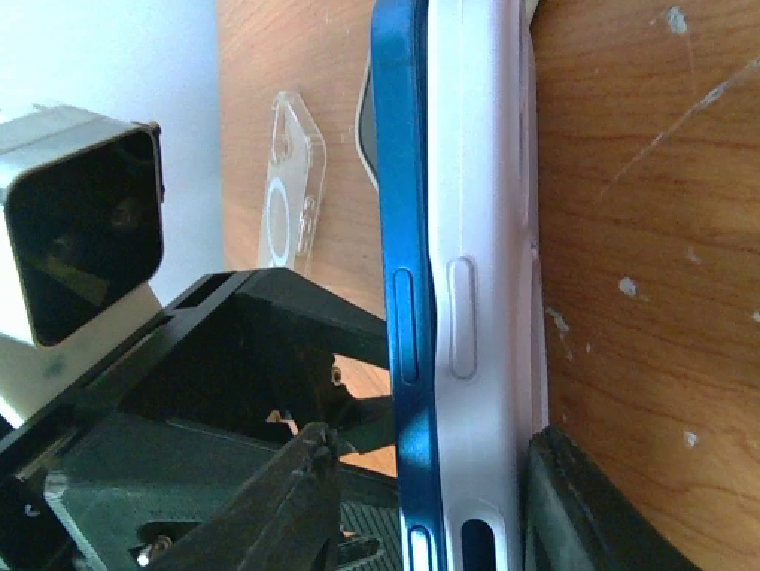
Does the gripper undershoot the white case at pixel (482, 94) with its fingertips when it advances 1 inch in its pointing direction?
No

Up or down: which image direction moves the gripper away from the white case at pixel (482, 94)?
down

